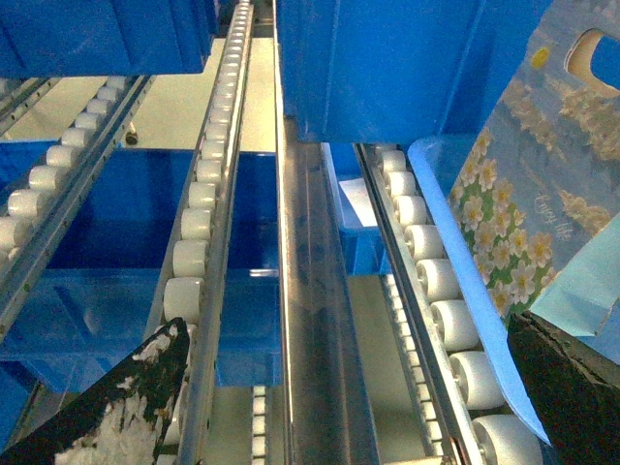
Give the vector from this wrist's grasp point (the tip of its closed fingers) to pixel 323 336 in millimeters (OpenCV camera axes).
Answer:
(-7, 27, 101)

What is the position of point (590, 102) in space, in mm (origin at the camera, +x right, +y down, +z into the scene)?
(123, -63, 178)

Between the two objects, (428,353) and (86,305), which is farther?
(86,305)

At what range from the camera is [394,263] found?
0.31 metres

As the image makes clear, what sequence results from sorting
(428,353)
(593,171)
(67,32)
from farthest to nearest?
(67,32) → (428,353) → (593,171)

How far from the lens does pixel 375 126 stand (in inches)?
13.02

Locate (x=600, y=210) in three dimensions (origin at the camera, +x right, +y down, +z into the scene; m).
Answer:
(0.120, -0.013, 0.167)

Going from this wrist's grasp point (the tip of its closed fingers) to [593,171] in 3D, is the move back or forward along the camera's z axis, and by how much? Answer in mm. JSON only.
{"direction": "forward", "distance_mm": 73}

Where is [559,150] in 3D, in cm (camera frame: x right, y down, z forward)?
(11.8, -4.5, 19.4)

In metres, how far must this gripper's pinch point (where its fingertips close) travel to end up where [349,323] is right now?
0.11

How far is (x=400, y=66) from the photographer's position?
296mm

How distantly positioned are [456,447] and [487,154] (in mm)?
176

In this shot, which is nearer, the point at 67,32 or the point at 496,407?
the point at 496,407

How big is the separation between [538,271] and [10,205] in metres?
0.38

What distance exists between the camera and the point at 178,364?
0.305ft

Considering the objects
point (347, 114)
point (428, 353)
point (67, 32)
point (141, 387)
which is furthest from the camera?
point (67, 32)

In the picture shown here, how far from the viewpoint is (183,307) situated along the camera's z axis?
0.25m

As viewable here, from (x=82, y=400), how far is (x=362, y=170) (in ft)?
1.25

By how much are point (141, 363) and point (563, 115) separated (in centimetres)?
21.2

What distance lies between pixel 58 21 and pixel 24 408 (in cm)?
61.0

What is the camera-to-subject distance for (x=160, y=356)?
8.2 cm

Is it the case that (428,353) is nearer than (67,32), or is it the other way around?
(428,353)

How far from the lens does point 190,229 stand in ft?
0.98

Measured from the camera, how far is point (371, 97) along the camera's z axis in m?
0.31

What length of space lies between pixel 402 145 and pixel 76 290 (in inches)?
17.65

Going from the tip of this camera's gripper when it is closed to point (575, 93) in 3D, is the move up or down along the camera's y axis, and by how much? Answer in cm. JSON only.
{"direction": "up", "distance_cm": 9.3}

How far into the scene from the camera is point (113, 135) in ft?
1.47
